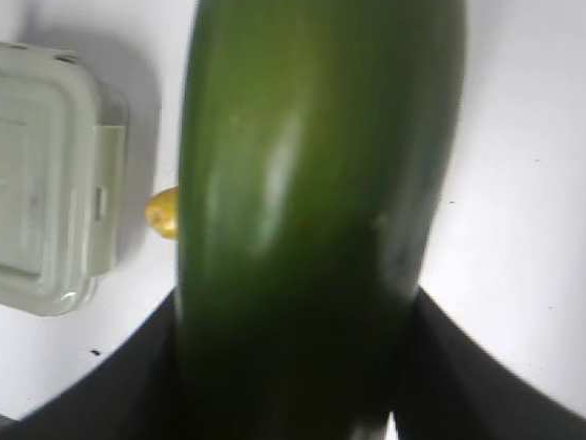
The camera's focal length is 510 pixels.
1. I need to know: is pixel (562, 256) nearer the camera than pixel (244, 149) is?
No.
2. Depth estimate for pixel (158, 123), please. In cm, please.
Approx. 31.2 centimeters.
3. What's the z-distance of the cucumber at (306, 206) from the camera? In cm, please.
Approx. 7.2 centimeters.
4. Do you think pixel (520, 59) or pixel (382, 173) is closer to the camera?
Pixel (382, 173).
